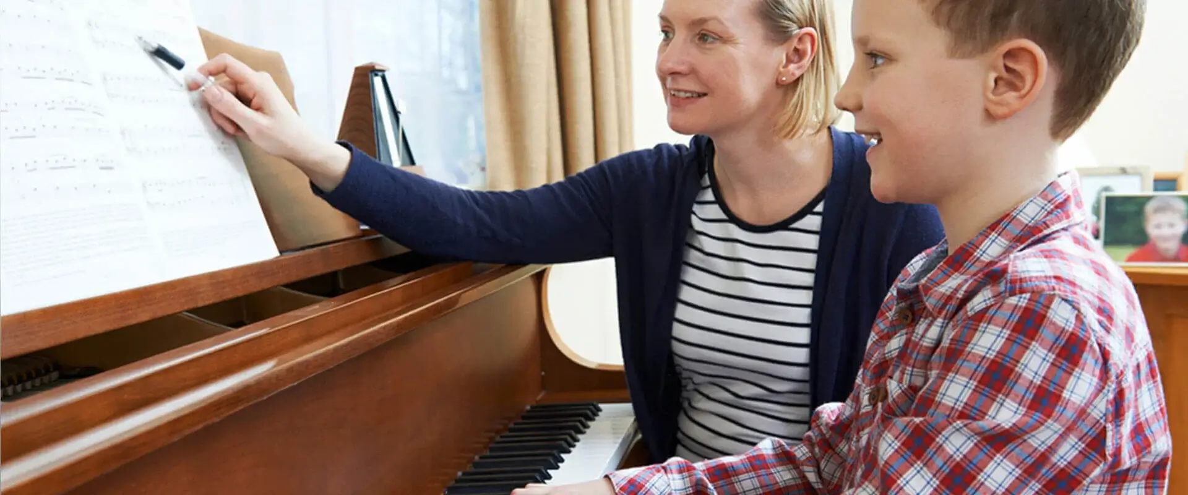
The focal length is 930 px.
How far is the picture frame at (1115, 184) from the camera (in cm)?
245.3
